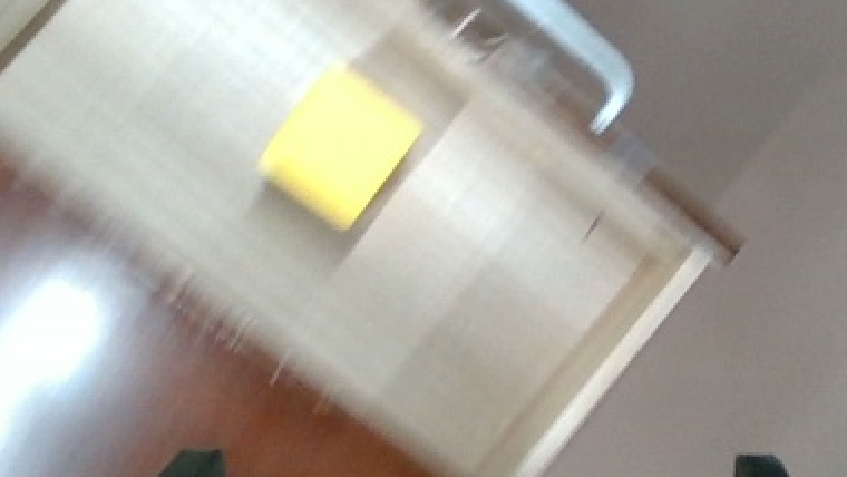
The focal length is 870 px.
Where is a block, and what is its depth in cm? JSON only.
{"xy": [342, 143], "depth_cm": 41.6}
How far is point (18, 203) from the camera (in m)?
0.318
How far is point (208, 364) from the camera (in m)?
0.331
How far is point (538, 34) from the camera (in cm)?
55.6
